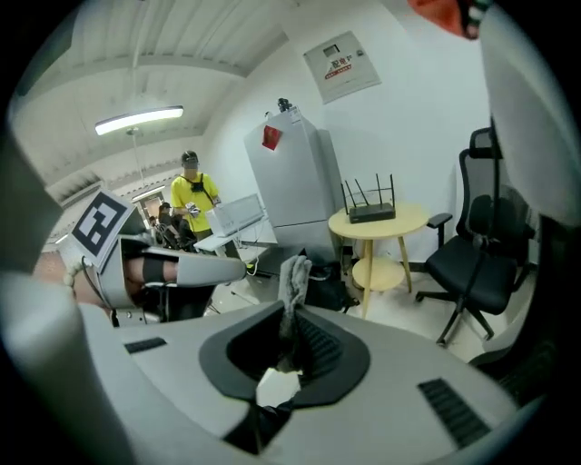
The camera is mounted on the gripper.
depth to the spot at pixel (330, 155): 1218 millimetres
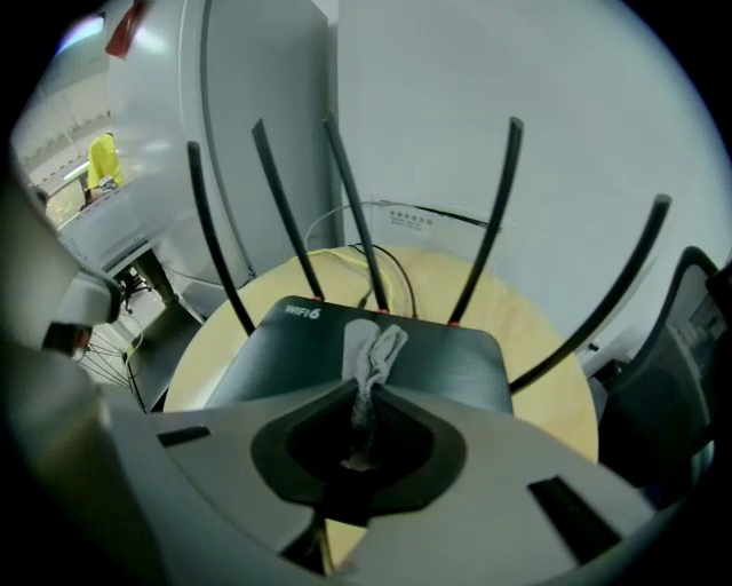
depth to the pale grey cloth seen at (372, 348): 119 millimetres
